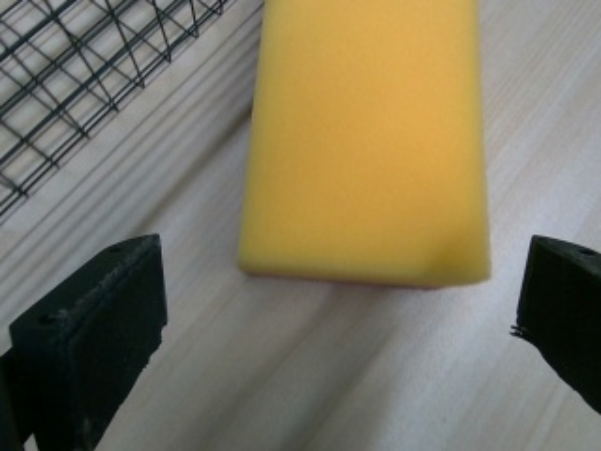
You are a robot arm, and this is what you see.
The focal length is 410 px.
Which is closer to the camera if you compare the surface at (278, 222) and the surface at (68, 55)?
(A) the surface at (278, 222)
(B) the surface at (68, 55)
(A)
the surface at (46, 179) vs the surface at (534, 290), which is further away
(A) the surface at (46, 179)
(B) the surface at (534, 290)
(A)
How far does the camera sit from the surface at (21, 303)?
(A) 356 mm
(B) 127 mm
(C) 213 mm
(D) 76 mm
(B)
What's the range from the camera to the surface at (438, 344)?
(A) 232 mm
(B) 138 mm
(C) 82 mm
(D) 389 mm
(B)
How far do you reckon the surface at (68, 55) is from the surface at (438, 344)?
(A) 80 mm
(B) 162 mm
(B)
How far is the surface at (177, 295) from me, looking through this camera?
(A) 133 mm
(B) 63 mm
(A)
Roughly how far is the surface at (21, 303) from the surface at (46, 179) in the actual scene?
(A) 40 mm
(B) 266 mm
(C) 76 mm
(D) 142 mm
(A)
